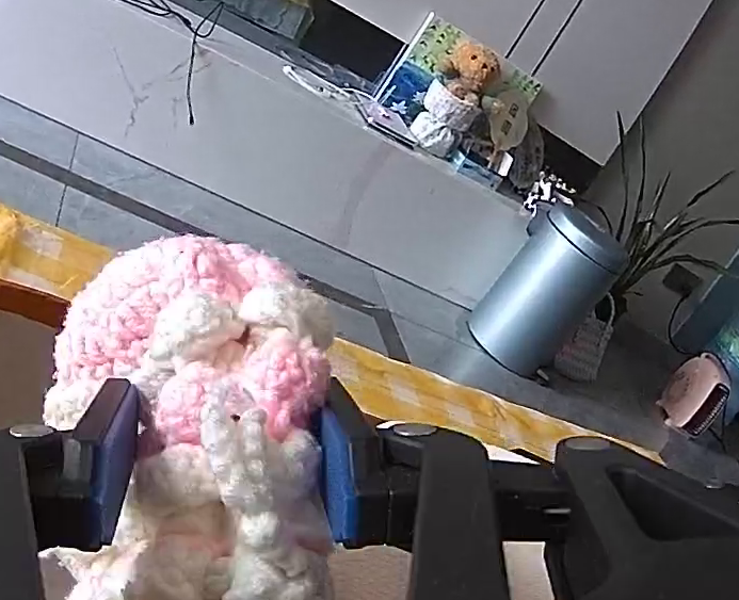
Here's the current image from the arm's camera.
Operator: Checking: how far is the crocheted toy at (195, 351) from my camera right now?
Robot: 14.4 cm.
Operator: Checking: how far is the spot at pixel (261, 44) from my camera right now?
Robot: 179.7 cm.
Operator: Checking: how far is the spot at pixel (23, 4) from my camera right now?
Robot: 142.0 cm.
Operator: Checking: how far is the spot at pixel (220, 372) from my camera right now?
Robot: 14.3 cm.
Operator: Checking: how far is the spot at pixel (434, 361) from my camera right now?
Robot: 176.0 cm.
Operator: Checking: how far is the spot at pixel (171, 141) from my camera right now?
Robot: 167.1 cm.
